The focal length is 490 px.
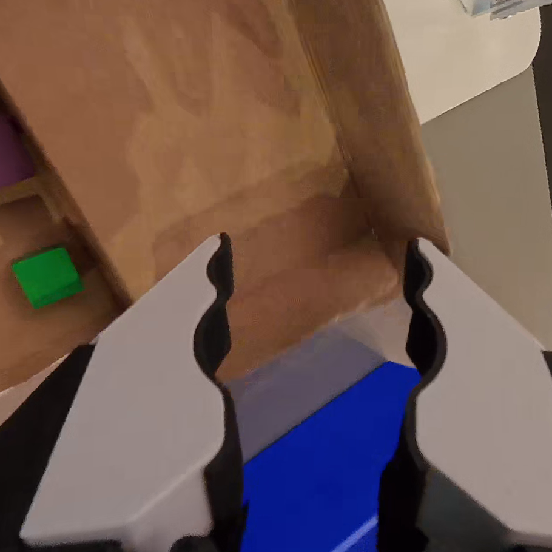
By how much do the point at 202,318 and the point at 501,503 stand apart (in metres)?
0.063

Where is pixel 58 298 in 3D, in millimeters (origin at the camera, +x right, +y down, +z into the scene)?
(-87, 9, 208)

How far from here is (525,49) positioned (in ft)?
1.065

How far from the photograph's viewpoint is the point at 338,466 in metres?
0.244

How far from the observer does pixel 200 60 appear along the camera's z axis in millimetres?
182

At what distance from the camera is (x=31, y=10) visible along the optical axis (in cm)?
16.3

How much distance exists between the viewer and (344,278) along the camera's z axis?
18.7 cm

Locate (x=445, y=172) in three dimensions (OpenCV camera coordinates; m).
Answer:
(0.114, -0.069, 0.318)

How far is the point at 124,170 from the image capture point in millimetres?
182

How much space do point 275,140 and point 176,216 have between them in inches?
1.95

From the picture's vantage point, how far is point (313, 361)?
0.976 feet

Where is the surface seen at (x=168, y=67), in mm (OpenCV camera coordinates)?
(-37, -74, 179)

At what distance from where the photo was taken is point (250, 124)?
0.634 feet

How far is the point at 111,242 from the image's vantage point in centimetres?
18.7
